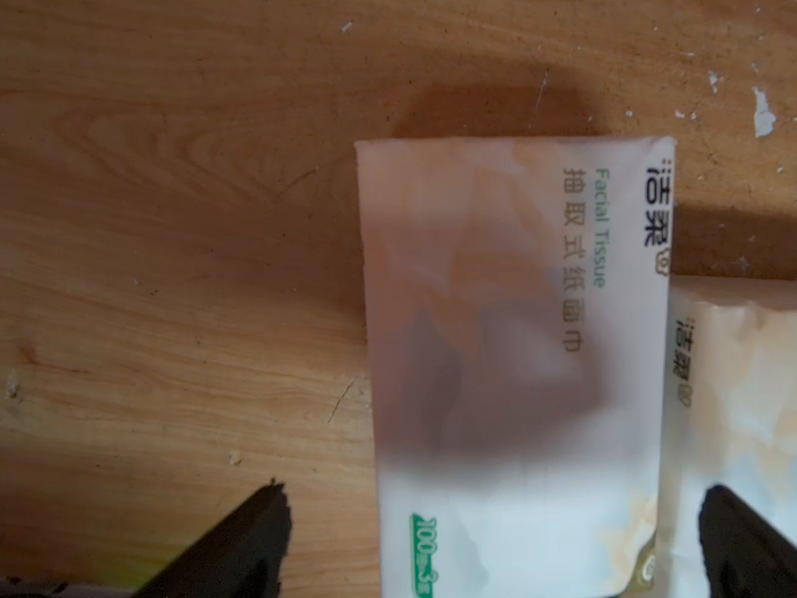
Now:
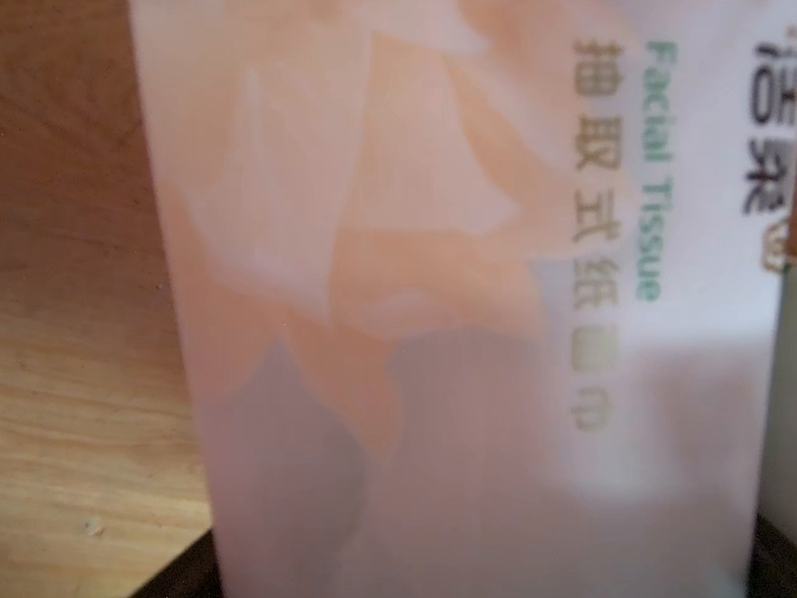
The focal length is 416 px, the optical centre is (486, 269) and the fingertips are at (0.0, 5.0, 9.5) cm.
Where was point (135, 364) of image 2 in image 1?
[273, 342]
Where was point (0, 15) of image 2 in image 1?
[210, 121]
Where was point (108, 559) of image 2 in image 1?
[242, 481]
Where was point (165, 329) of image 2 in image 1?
[296, 318]
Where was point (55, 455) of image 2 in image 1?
[213, 406]
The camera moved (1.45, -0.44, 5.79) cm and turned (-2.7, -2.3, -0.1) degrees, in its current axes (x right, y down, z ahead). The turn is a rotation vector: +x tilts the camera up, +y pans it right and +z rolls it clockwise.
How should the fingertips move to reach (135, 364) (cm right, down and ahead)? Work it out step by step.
Match in image 1: (273, 342)
Lens distortion: small
Without the rotation = (273, 342) rotated by (2.7, 2.3, 0.1) degrees = (295, 320)
Disparity in x = 295 - 135 = 160 px
Pixels from centre = 295 - 486 = -191 px
Depth = (focal length * move right - pixels from centre * move ahead) / disparity = (416 * 1.45 - (-191) * 5.79) / 160 = (603.2 - (-1105.89)) / 160 = 1709.09 / 160 = 10.7 cm
Right of the camera = (x - centre x) * depth / focal length = (135 - 486) * 10.7 / 416 = -9.0 cm
Down from the camera = (y - centre y) * depth / focal length = (364 - 269) * 10.7 / 416 = 2.4 cm
From the fingertips = (right, down, depth) - fingertips = (-9.0, 2.4, 10.7) - (0.0, 5.0, 9.5) = (-9.0, -2.6, 1.2) cm
If I closed now, would that point be between the fingertips? no
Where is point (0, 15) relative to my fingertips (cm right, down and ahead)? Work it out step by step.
Match in image 1: (210, 121)
Lens distortion: small
Without the rotation = (210, 121) rotated by (2.7, 2.3, 0.1) degrees = (229, 102)
Disparity in x = 229 - 0 = 229 px
Pixels from centre = 229 - 486 = -257 px
Depth = (focal length * move right - pixels from centre * move ahead) / disparity = (416 * 1.45 - (-257) * 5.79) / 229 = (603.2 - (-1488.03)) / 229 = 2091.23 / 229 = 9.1 cm
Right of the camera ~ -10.7 cm
Down from the camera ~ -5.2 cm
From the fingertips = (right, down, depth) - fingertips = (-10.7, -5.2, 9.1) - (0.0, 5.0, 9.5) = (-10.7, -10.2, -0.4) cm
If I closed now, would that point be between the fingertips? no
